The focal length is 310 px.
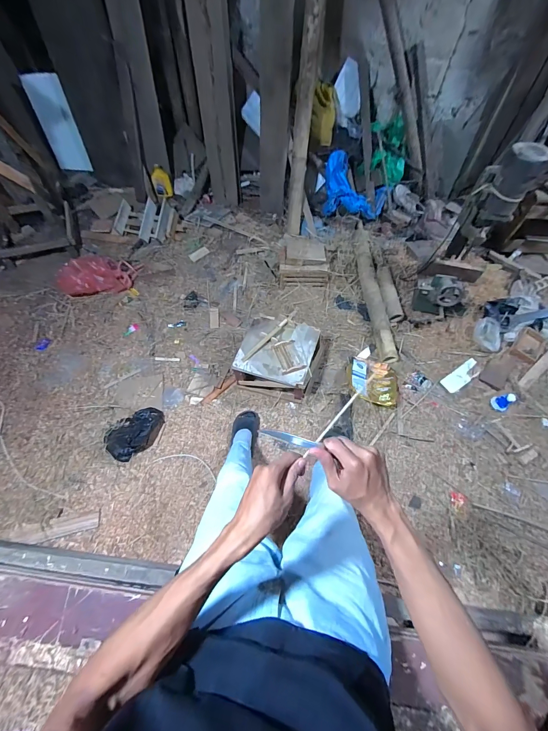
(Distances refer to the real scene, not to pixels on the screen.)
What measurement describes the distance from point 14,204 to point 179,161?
0.995 m

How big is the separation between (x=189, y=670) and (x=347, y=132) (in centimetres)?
217.2

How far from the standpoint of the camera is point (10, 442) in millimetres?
1143

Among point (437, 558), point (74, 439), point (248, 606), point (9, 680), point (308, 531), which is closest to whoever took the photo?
point (248, 606)

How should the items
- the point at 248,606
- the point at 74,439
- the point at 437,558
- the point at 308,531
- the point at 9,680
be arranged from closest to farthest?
the point at 248,606 → the point at 308,531 → the point at 9,680 → the point at 437,558 → the point at 74,439

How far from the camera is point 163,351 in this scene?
57.23 inches

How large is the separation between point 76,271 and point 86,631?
5.062 ft

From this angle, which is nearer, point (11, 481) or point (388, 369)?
point (11, 481)

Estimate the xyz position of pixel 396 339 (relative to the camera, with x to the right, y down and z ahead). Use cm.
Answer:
(59.2, -12.7, 149.6)

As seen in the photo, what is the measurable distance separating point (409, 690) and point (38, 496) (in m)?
1.166

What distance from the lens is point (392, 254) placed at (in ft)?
5.608

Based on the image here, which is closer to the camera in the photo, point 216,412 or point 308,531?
point 308,531

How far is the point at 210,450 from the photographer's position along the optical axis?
122.8 centimetres

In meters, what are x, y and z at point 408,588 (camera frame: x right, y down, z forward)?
(0.161, 0.267, 0.371)

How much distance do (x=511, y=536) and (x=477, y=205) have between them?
3.983 feet

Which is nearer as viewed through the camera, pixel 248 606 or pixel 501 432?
pixel 248 606

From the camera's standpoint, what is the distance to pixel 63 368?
1.345 metres

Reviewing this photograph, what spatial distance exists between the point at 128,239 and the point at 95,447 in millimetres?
1220

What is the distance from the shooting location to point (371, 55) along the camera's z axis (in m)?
1.597

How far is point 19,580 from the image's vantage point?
0.542 meters

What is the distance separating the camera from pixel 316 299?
1.629 metres

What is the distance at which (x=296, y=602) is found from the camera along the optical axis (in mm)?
447

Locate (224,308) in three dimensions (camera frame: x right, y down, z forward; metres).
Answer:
(-0.260, -0.295, 1.615)
